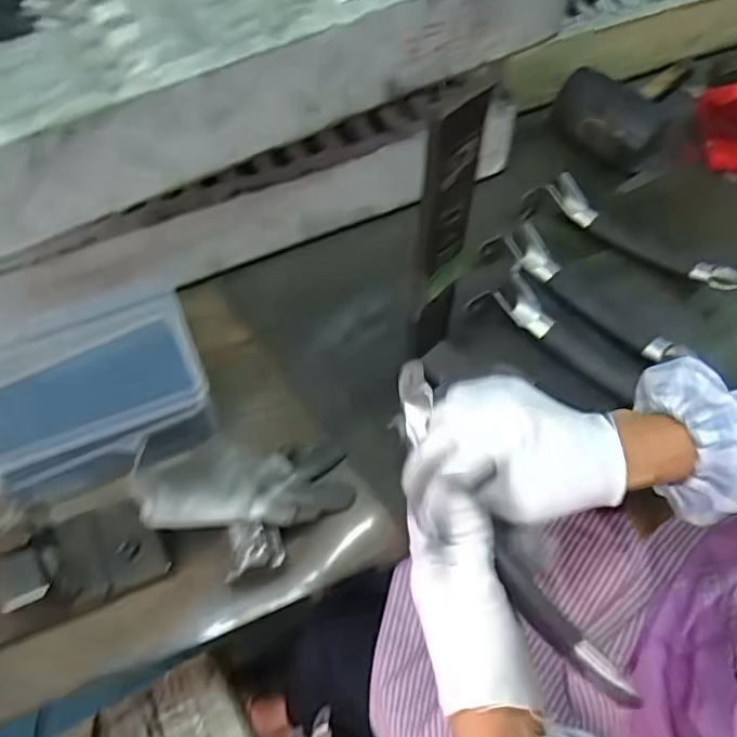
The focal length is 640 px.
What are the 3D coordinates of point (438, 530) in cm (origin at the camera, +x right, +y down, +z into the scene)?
(4.0, 9.1, 36.1)

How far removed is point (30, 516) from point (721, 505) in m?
0.428

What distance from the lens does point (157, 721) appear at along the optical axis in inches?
30.86

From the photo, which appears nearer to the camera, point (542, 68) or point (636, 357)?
point (636, 357)

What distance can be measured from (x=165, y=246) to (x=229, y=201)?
0.070 meters

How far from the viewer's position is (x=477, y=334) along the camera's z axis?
0.563 m

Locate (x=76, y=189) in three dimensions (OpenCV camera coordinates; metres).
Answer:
(-0.198, -0.122, 0.446)

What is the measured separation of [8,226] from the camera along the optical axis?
0.441 metres

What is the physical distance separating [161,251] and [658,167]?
1.745 feet

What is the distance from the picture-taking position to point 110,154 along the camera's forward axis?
0.440 meters

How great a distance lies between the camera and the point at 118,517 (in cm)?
47.3

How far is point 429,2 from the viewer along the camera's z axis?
0.477m

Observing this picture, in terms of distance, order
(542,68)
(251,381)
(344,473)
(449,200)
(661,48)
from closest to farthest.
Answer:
(449,200) → (344,473) → (251,381) → (542,68) → (661,48)

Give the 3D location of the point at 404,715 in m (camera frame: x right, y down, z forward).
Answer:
(0.030, 0.287, 0.534)

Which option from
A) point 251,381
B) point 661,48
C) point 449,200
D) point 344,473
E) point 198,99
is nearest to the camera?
point 449,200

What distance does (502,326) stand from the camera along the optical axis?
56.7 centimetres

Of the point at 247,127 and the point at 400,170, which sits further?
the point at 400,170

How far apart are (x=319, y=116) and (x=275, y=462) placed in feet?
0.879

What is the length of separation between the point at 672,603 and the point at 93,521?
0.418 m

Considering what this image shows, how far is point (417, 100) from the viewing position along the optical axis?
0.582 meters

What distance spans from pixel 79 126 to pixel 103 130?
0.046 feet

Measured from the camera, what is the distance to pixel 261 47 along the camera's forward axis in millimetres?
440

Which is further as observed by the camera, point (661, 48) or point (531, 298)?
point (661, 48)
